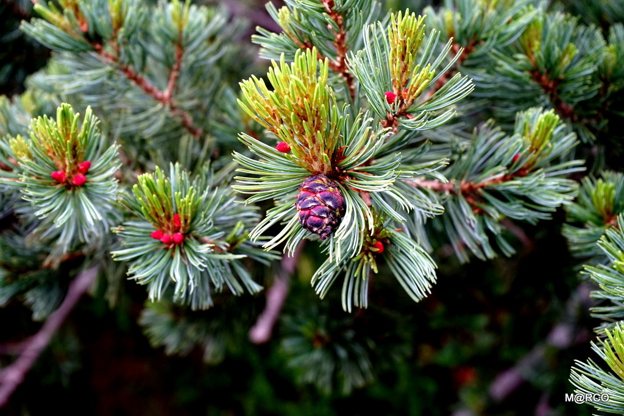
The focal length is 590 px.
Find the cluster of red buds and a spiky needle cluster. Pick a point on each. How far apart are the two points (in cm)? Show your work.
Cluster of red buds: pixel (77, 176), depth: about 35.1 cm
Spiky needle cluster: pixel (187, 237), depth: about 35.3 cm
Offset in the image plane: about 7.5 cm
Depth offset = 35.3 - 35.1 = 0.2 cm
Straight-line distance = sqrt(offset in the image plane^2 + depth offset^2) = sqrt(7.5^2 + 0.2^2) = 7.5 cm
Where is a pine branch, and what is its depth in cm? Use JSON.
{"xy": [467, 185], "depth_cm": 38.0}
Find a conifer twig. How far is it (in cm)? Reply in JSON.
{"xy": [153, 89], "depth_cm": 45.5}
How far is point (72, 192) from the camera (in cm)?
35.5
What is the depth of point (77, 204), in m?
0.35
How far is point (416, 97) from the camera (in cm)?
31.5
